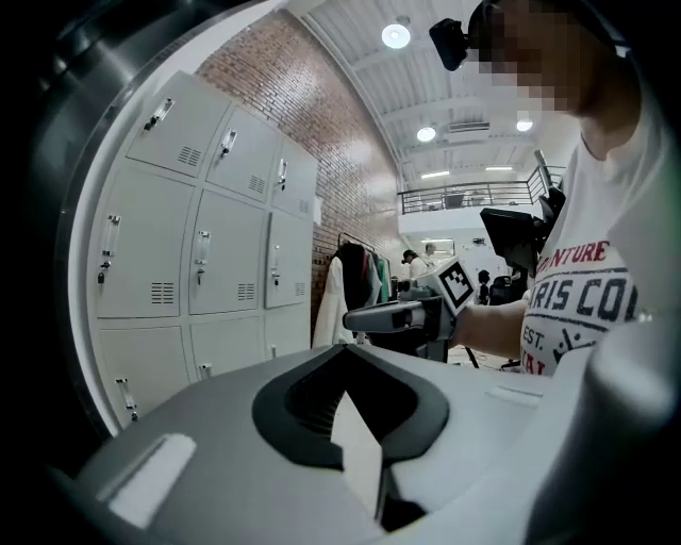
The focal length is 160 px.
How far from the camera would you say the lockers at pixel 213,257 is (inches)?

18.1 in

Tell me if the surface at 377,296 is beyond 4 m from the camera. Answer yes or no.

No

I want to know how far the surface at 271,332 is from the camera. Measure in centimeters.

66.1 cm

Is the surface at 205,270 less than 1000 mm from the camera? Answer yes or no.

Yes

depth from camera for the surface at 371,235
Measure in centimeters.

292.1 cm

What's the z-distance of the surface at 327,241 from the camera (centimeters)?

175.3 cm

